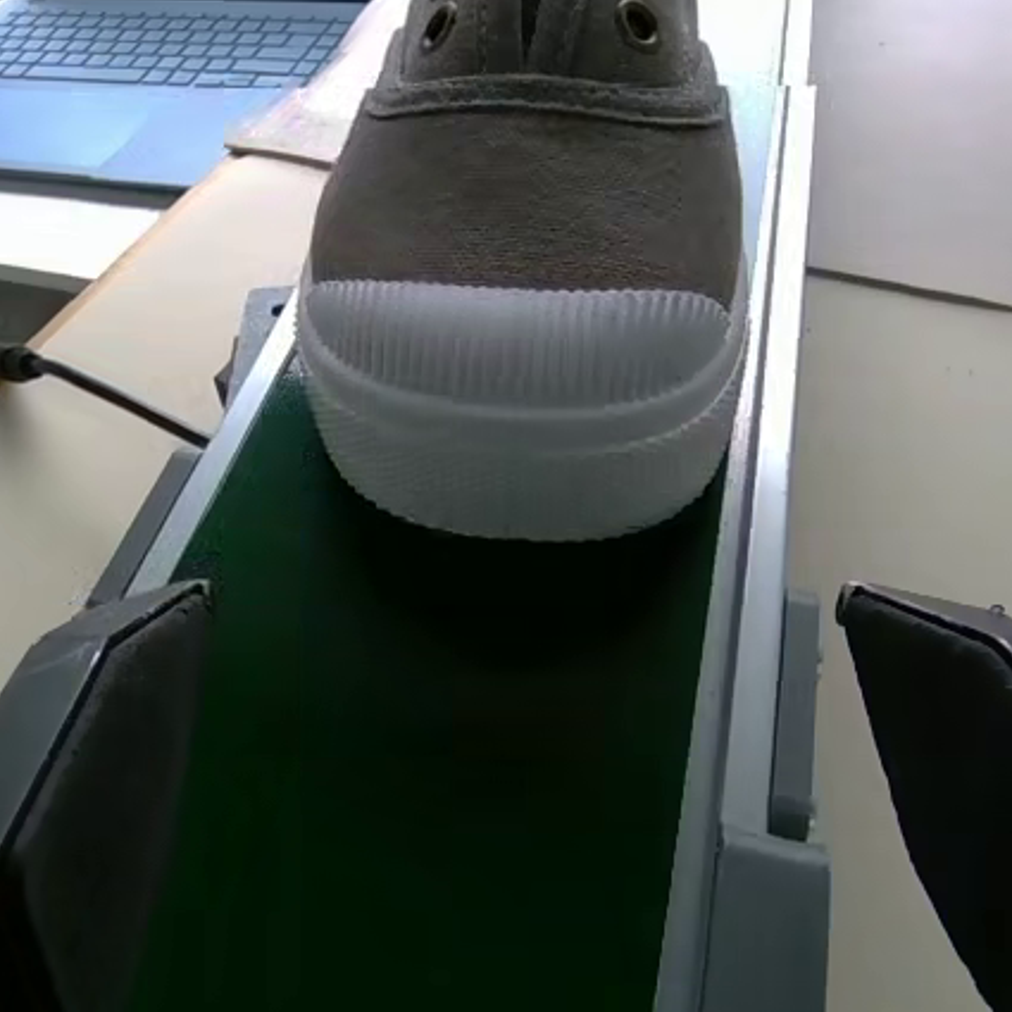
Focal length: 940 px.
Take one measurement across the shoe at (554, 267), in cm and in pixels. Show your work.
True span ≈ 6.0 cm
Opposite edges: (308, 267), (744, 267)
Span in pixels = 744 - 308 = 436 px
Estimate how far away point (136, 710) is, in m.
0.079
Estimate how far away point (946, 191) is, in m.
0.297
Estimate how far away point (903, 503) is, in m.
0.219
